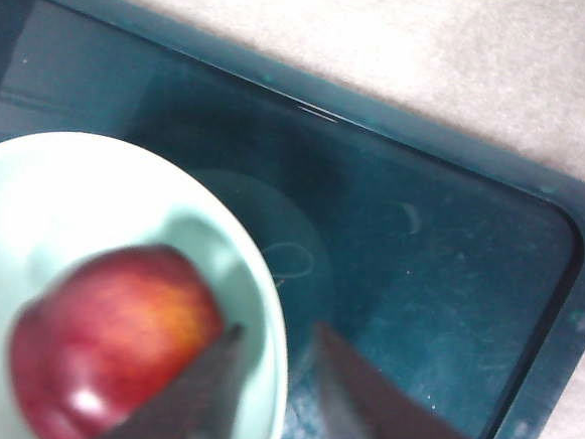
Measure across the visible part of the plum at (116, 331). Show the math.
Real size ≈ 5.7 cm
Edge pixels: (19, 407), (195, 271)
Size in pixels = √((195 − 19)² + (407 − 271)²) = 222 px
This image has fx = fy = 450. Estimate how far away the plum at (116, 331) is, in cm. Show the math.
Depth = focal length × real size ÷ size in pixels = 450 × 5.7 ÷ 222 = 11.6 cm
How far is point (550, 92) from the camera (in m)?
0.15
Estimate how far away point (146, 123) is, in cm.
17.1
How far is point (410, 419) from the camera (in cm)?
7.6
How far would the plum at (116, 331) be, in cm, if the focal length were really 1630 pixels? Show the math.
Depth = focal length × real size ÷ size in pixels = 1630 × 5.7 ÷ 222 = 41.9 cm
